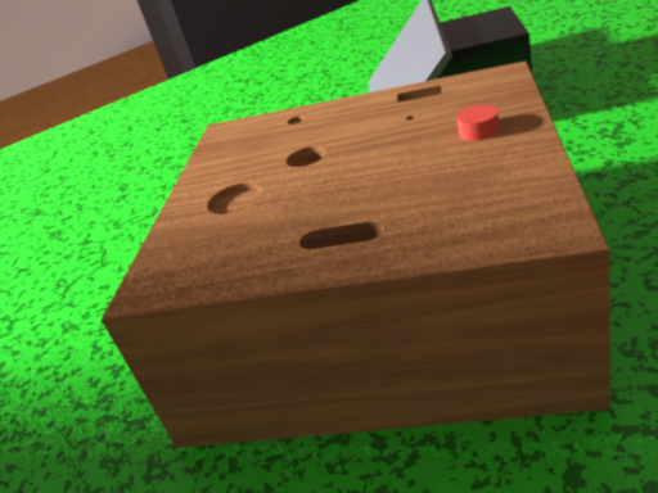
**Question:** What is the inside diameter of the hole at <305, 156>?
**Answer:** ~0.02 meters.

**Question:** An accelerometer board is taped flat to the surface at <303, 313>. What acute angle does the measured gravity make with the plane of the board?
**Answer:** ~0°.

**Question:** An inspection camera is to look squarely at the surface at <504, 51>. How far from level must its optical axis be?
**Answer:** ~0°.

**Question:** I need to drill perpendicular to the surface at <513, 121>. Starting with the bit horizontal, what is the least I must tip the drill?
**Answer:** ~90°.

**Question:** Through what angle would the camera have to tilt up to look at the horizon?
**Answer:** ~33°.

